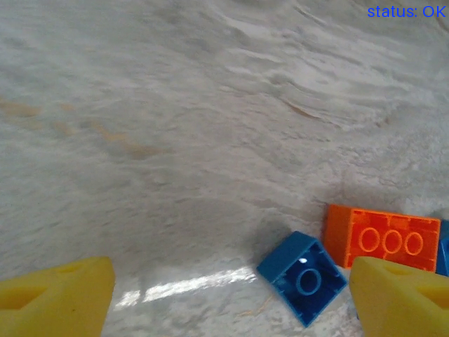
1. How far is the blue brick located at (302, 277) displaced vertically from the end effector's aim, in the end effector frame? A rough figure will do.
down 0.04 m
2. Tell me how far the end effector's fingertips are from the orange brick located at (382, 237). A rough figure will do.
0.10 m
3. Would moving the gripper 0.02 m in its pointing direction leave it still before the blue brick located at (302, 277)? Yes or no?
yes
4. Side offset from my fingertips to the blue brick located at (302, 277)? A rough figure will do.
right 0.04 m
